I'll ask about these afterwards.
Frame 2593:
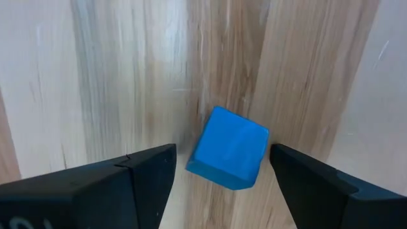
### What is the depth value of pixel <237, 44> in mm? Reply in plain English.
The depth of pixel <237, 44> is 85 mm.

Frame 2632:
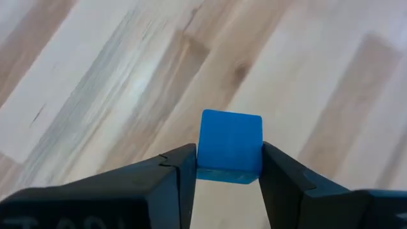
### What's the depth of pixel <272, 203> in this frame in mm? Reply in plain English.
The distance from the camera to pixel <272, 203> is 81 mm.

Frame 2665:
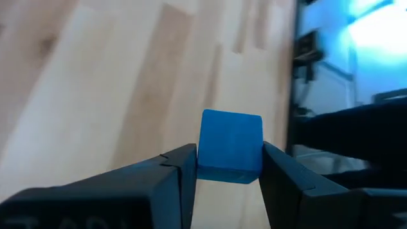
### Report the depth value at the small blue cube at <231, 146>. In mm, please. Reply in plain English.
The small blue cube at <231, 146> lies at roughly 92 mm from the camera.

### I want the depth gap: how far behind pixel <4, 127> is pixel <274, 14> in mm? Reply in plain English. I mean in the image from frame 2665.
Compared with pixel <4, 127>, pixel <274, 14> is farther from the lens by 191 mm.

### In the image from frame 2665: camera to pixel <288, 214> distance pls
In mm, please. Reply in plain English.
Seen from the camera, pixel <288, 214> lies at a depth of 68 mm.

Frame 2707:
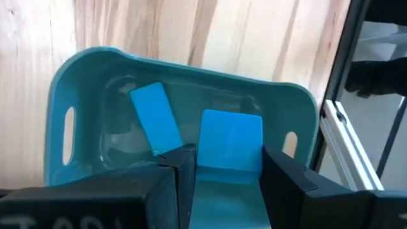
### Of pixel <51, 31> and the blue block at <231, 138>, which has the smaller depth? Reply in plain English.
Checking pixel <51, 31> against the blue block at <231, 138>, the one with less depth is the blue block at <231, 138>.

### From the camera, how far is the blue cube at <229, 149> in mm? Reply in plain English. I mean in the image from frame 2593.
The range from the camera to the blue cube at <229, 149> is 86 mm.

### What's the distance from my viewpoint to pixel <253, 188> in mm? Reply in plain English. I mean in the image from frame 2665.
Pixel <253, 188> is at a depth of 282 mm.

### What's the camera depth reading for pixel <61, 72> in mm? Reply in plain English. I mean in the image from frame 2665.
From the lens, pixel <61, 72> is about 220 mm away.

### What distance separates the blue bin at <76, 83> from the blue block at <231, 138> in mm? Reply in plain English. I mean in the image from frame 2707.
A straight line from the blue bin at <76, 83> to the blue block at <231, 138> would be 87 mm long.

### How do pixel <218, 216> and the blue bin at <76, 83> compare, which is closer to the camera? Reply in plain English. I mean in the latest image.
Of pixel <218, 216> and the blue bin at <76, 83>, nearest the camera position is the blue bin at <76, 83>.

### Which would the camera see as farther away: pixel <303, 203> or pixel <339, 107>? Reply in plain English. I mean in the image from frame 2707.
Between pixel <303, 203> and pixel <339, 107>, the object deeper in the scene is pixel <339, 107>.

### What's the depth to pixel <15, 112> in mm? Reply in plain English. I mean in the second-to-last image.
Pixel <15, 112> is at a depth of 197 mm.

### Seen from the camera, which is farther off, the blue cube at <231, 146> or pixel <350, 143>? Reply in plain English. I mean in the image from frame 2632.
Measured from the camera, the farther of the blue cube at <231, 146> and pixel <350, 143> is pixel <350, 143>.

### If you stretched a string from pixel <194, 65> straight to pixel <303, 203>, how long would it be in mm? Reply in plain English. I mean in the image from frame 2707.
Pixel <303, 203> lies at a distance from pixel <194, 65> of about 133 mm.

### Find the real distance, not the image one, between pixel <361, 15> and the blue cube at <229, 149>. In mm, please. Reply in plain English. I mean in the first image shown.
Measured in 3D, the distance from pixel <361, 15> to the blue cube at <229, 149> is 72 mm.

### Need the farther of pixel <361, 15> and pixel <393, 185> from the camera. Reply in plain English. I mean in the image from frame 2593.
For pixel <361, 15> versus pixel <393, 185>, the deeper object is pixel <393, 185>.

